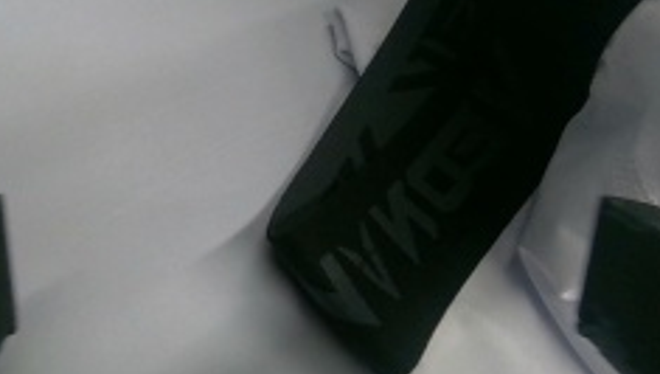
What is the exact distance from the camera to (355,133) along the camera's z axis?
159 millimetres

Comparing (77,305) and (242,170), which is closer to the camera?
(77,305)

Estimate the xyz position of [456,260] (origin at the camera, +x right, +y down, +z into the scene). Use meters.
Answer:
(0.029, 0.017, 0.149)

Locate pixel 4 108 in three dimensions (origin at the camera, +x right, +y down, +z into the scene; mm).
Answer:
(-70, -17, 123)

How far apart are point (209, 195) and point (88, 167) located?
28 millimetres

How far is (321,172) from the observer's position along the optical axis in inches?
5.83

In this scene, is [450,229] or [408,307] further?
[450,229]

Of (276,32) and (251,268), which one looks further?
(276,32)

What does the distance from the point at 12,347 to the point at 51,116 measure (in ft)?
0.172

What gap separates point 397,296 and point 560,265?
0.115ft

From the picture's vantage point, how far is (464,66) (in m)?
0.167

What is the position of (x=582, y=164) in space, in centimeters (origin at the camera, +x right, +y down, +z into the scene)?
(5.1, -0.5, 13.4)

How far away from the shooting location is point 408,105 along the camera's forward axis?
0.554ft

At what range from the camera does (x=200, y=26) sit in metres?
0.166

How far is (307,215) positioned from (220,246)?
0.80 inches

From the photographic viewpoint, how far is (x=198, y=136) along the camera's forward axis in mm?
145

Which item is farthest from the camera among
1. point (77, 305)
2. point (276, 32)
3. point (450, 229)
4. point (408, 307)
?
point (276, 32)

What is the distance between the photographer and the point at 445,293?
14.1 cm

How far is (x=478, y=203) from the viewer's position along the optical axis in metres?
0.160

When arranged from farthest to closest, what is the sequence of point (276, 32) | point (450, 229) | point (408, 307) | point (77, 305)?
point (276, 32) > point (450, 229) > point (408, 307) > point (77, 305)

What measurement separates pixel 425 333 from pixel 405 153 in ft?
0.162

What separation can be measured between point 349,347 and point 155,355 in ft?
0.139

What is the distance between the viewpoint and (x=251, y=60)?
0.169 metres
